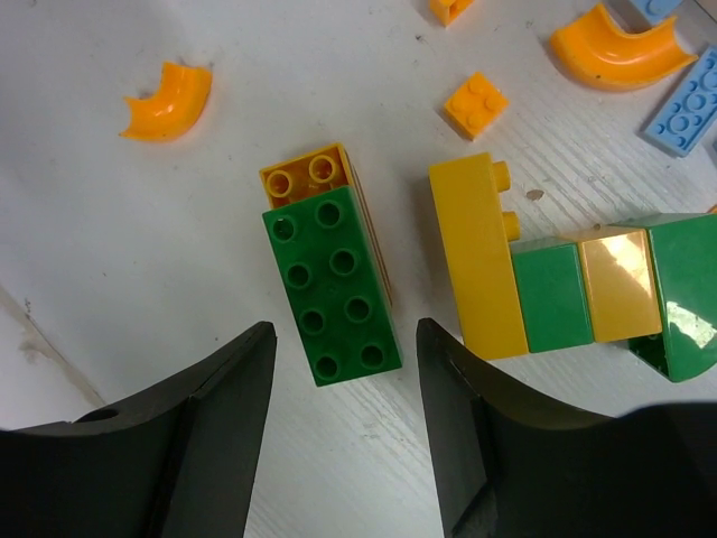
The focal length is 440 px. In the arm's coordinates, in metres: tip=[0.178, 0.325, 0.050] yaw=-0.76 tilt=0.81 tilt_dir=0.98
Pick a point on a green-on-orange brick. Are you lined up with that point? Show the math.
Green-on-orange brick: pixel (331, 286)
Going straight down, the gripper lands at: (345, 329)
Gap right in the picture ≈ -0.004 m
Gap up in the picture ≈ 0.014 m
Picture right, in the arm's axes = (cos(yaw), sin(yaw)) = (cos(-0.76), sin(-0.76)) = (0.725, -0.689)
Picture up, in the arm's axes = (-sin(yaw), cos(yaw)) = (0.689, 0.725)
Move = gap right * picture right + gap up * picture up = -0.004 * (0.725, -0.689) + 0.014 * (0.689, 0.725) = (0.007, 0.013) m
Goal = tip + move = (0.178, 0.325) + (0.007, 0.013) = (0.185, 0.338) m
Length of the move = sqrt(0.007^2 + 0.013^2) = 0.015 m
Lined up (within 0.02 m)? 0.015 < 0.02, so yes
